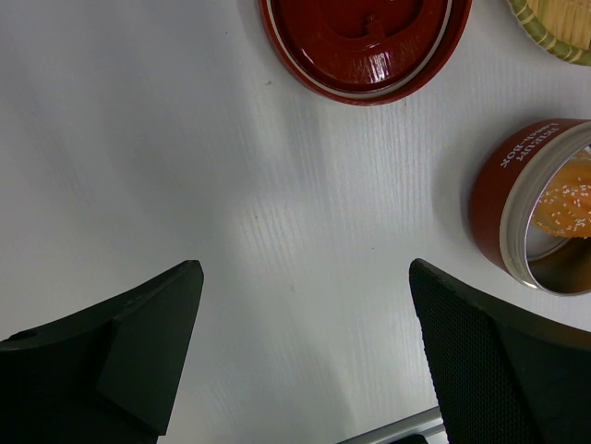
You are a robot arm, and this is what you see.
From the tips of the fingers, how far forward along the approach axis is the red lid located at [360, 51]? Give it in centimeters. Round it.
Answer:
12 centimeters
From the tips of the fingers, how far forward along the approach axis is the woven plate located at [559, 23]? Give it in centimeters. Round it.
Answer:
15 centimeters
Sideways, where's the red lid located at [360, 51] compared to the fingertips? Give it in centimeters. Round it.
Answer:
Right by 3 centimeters
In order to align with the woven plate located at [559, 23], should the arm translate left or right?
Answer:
Right
